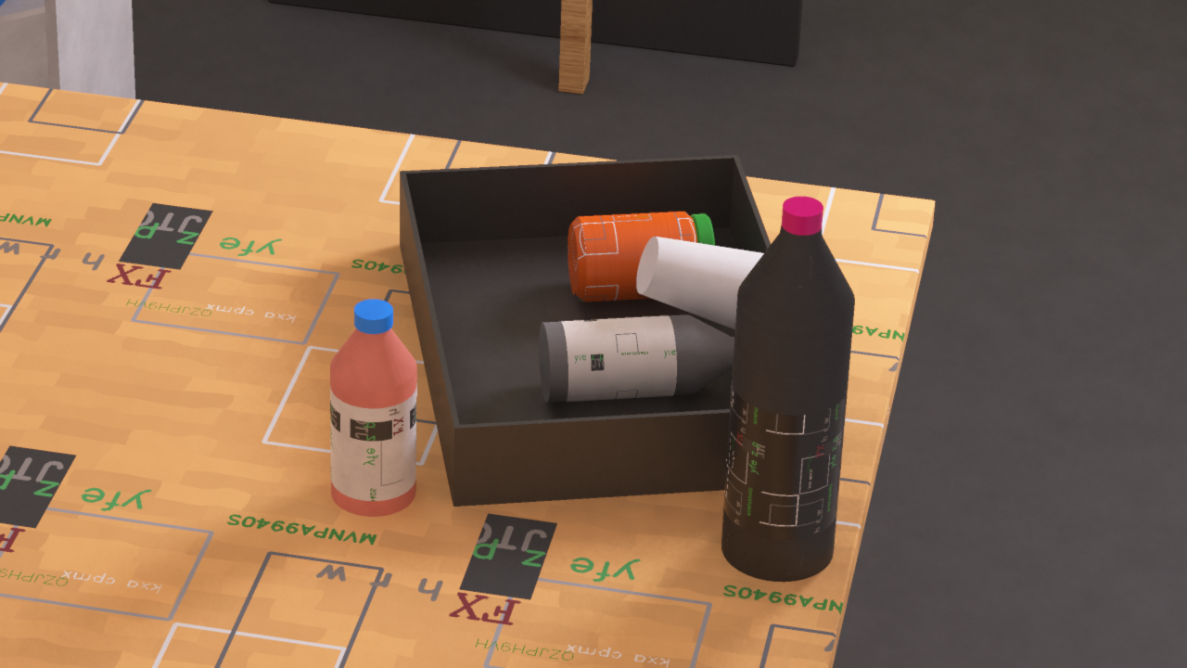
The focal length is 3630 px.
What's the range from the camera to the cup @ column 695, row 276? Round it. Answer in a sentence. Answer: The cup @ column 695, row 276 lies at roughly 3.0 m from the camera.
Depth estimate for the point at column 229, row 378, please. Round it. Answer in a sentence. Answer: The point at column 229, row 378 appears at a camera distance of 3.0 m.
Estimate, in the real 3D scene, the distance from the cup @ column 695, row 276 to the point at column 229, row 378. Round it. Answer in a sentence. Answer: A string stretched from the cup @ column 695, row 276 to the point at column 229, row 378 would measure 0.4 m.
Answer this for the image: the point at column 550, row 456 closer to the camera than the point at column 486, row 84? Return a boolean. Answer: True
what depth is the bottle @ column 631, row 357 at
Round it. Answer in a sentence. Answer: The z-distance from the camera to the bottle @ column 631, row 357 is 3.0 m.
quick q: the point at column 159, row 138 under 2.6 m from the cam? Return a boolean. Answer: False
At what distance from the camera does the point at column 619, row 276 appear? Round it. Answer in a sentence. Answer: Looking through the camera, the point at column 619, row 276 is about 3.1 m away.
